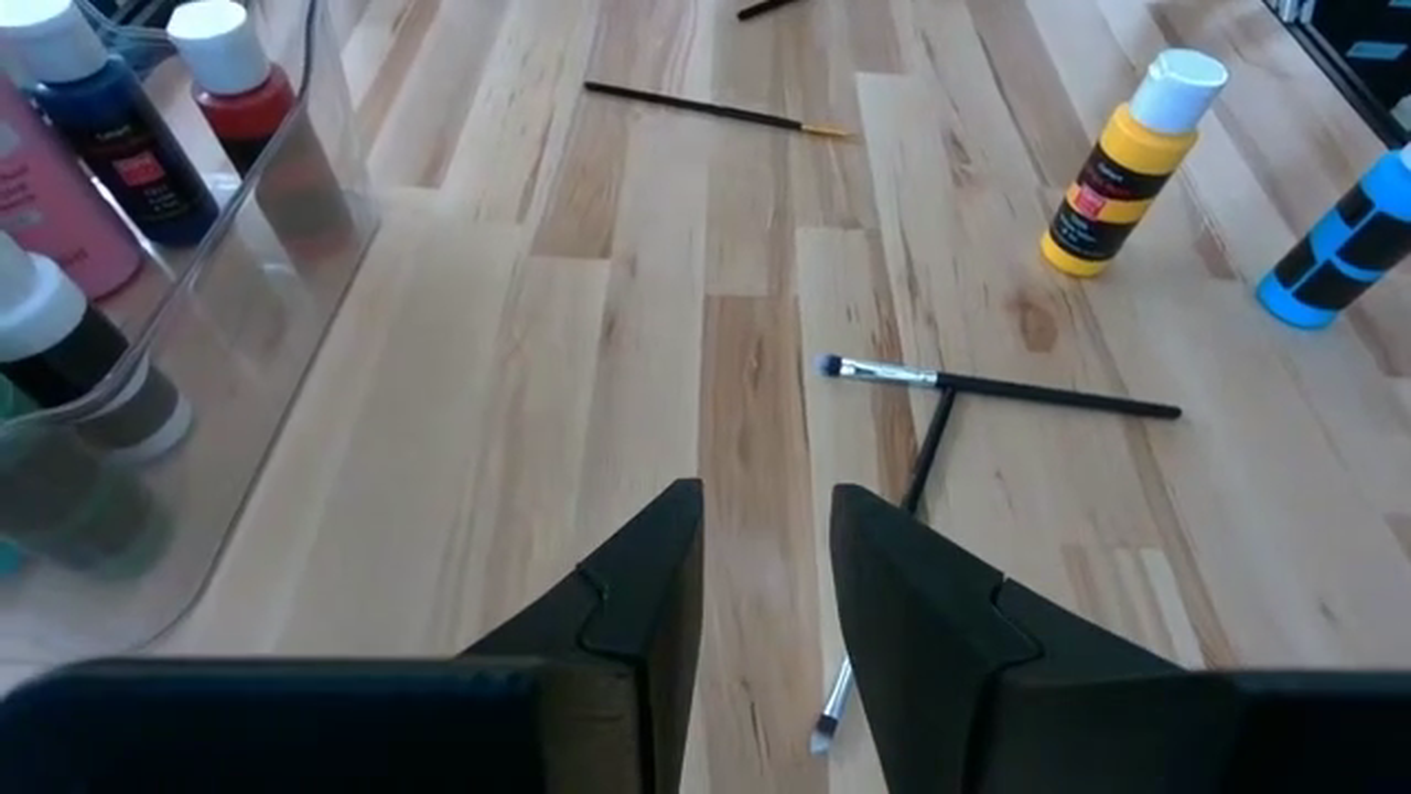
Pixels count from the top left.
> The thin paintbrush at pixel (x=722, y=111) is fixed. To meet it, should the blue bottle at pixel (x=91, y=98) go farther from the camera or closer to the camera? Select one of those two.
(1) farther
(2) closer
1
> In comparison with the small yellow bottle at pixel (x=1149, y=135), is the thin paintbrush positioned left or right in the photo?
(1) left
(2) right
1
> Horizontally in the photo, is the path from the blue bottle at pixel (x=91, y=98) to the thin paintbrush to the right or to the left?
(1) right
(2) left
1
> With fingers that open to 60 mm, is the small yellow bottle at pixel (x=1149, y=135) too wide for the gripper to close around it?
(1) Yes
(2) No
2
